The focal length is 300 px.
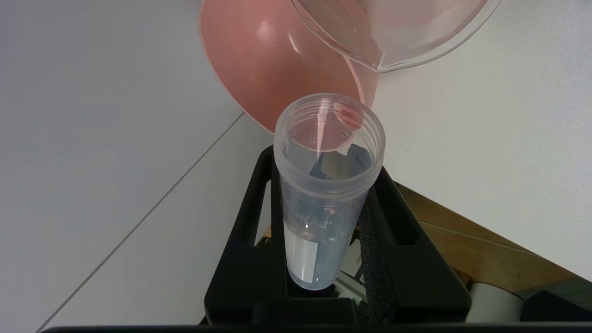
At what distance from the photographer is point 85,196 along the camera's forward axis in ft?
0.977

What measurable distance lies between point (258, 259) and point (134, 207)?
13.38 inches

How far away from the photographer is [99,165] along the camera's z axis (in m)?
0.294

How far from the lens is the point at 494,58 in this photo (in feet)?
0.648

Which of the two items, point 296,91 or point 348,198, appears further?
point 296,91

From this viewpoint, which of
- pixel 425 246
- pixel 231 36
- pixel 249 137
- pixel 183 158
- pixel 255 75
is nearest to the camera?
pixel 425 246

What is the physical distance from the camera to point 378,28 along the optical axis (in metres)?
0.236

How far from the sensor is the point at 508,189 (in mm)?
276

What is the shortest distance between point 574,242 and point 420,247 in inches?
12.21

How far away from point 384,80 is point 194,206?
33.3 cm

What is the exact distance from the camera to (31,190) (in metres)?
0.253

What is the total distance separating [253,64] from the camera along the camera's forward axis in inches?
11.21

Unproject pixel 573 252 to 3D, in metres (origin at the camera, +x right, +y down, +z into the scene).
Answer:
(0.272, 0.085, 0.286)

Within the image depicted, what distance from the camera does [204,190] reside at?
462 millimetres

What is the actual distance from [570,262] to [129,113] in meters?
0.468

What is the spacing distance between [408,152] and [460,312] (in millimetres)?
276

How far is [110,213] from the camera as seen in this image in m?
0.334

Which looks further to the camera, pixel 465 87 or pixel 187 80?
pixel 187 80

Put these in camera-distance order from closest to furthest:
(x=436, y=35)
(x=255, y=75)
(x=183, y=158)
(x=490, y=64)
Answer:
1. (x=436, y=35)
2. (x=490, y=64)
3. (x=255, y=75)
4. (x=183, y=158)

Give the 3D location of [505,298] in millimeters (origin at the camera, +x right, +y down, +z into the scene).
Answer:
(1352, 855, 1880)

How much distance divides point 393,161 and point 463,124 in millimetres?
104

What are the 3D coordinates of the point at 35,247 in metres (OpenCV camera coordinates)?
(-0.244, 0.079, 0.280)

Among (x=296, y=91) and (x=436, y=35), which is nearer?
(x=436, y=35)
